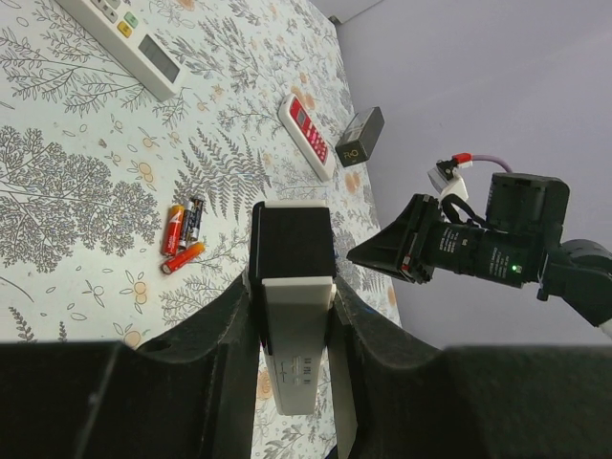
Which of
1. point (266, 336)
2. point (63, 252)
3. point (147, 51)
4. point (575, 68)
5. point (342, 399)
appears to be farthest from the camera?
point (575, 68)

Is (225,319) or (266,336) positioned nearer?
(225,319)

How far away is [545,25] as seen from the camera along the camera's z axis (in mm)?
656

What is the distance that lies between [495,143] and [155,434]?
783 millimetres

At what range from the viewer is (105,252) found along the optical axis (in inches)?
10.09

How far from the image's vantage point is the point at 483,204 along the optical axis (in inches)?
28.04

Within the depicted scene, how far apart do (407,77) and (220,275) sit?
63.3 cm

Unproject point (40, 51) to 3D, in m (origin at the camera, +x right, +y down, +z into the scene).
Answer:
(-0.172, -0.121, 0.247)

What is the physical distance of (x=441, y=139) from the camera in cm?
74.5

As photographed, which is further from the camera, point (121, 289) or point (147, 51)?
point (147, 51)

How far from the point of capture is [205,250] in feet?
1.10

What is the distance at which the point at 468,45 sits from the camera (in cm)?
71.6

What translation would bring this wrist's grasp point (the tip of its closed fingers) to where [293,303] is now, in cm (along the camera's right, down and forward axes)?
(0.0, 0.2, -4.2)

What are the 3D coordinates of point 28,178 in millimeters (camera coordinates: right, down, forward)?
(-164, -33, 224)

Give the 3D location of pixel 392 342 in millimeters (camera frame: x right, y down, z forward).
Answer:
(19, 23, 77)

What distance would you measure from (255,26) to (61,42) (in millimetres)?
304

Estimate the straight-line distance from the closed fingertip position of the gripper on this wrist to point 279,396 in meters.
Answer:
0.07

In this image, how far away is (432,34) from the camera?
74.8 centimetres

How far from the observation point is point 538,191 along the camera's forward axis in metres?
0.36

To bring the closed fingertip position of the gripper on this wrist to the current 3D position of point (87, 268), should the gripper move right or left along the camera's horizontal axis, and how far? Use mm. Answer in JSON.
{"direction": "left", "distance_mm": 137}

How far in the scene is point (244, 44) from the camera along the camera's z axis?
0.47 meters

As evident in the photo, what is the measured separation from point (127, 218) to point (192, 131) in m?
0.12

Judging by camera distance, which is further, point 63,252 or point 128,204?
point 128,204

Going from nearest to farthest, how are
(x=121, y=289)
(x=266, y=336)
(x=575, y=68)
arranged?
(x=266, y=336)
(x=121, y=289)
(x=575, y=68)

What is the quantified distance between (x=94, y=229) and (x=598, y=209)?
2.446 feet

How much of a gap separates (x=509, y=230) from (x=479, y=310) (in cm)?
40.0

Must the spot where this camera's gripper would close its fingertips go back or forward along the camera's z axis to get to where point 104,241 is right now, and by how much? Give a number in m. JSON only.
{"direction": "forward", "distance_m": 0.108}
